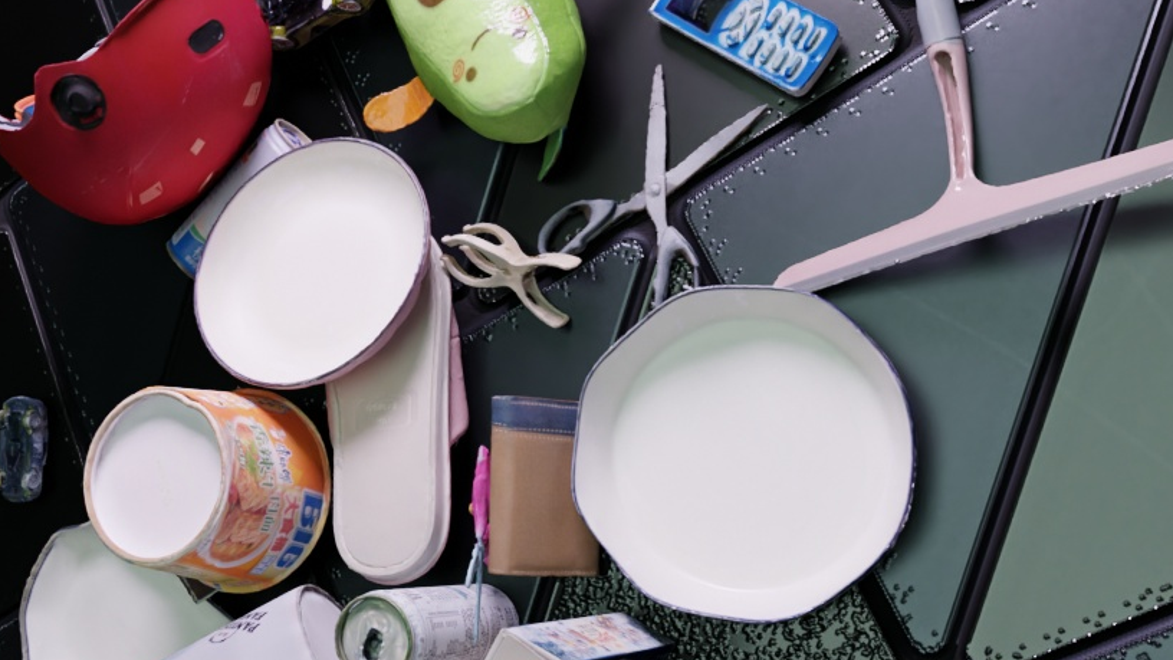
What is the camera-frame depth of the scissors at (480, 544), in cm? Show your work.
Opposite edges: (483, 445), (473, 637)
True size parallel to the image plane ≈ 12.5 cm
Size in pixels = √((483 - 473)² + (637 - 445)²) = 192 px
Focal length ≈ 1320 px
Depth = focal length · true size / size in pixels = 1320 · 12.5 / 192 = 85.9 cm
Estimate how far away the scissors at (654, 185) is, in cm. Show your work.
Opposite edges: (747, 111), (655, 304)
True size parallel to the image plane ≈ 14.0 cm
Size in pixels = √((747 - 655)² + (304 - 111)²) = 214 px
Depth = focal length · true size / size in pixels = 1320 · 14.0 / 214 = 86.4 cm
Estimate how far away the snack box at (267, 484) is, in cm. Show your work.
Opposite edges: (249, 387), (249, 594)
True size parallel to the image plane ≈ 15.6 cm
Size in pixels = 594 - 387 = 207 px
Depth = focal length · true size / size in pixels = 1320 · 15.6 / 207 = 99.5 cm
